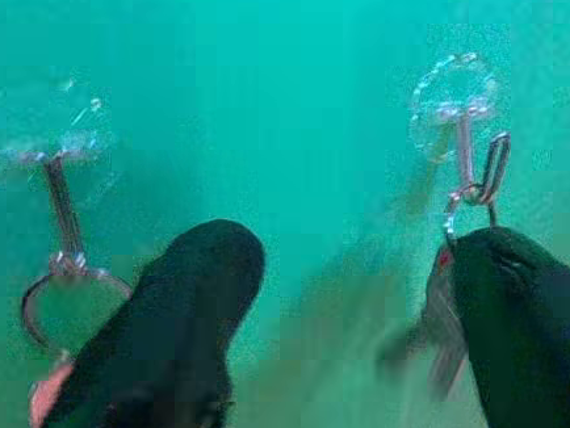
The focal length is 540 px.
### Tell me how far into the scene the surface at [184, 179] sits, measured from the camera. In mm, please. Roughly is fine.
110 mm

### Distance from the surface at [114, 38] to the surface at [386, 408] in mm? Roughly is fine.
143 mm

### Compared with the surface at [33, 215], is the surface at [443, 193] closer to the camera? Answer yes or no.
No

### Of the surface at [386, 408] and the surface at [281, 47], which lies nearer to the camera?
The surface at [281, 47]

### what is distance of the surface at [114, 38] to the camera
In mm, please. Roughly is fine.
93 mm

